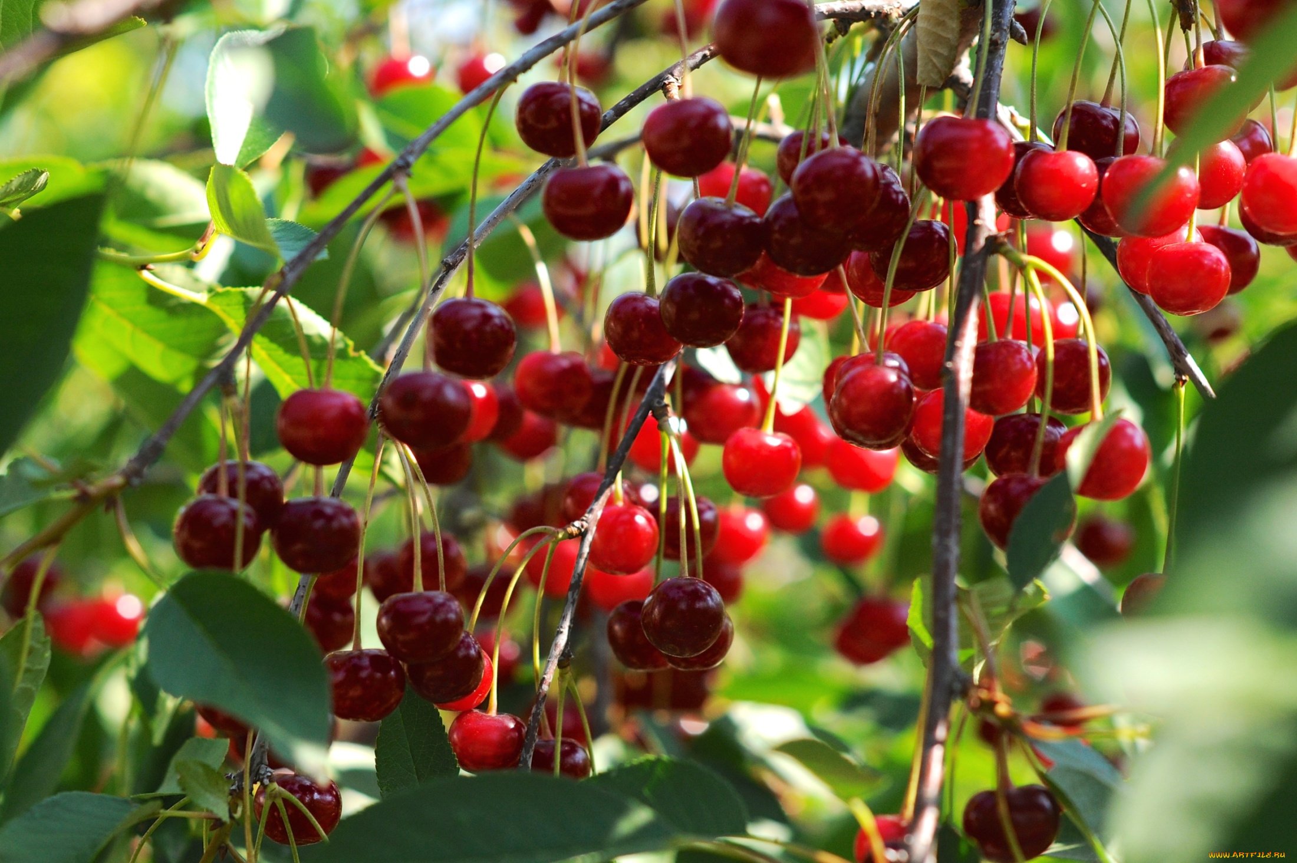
* **estimated depth of the cherry seen at x=1022, y=819:** 34.8 centimeters
* **farther of the serrated leaf seen at x=412, y=746 and the spot at pixel x=745, y=473:** the spot at pixel x=745, y=473
* **the red cherry seen at x=956, y=153 depth:** 32.1 centimeters
* **depth of the spot at pixel x=1218, y=689:** 23.3 centimeters
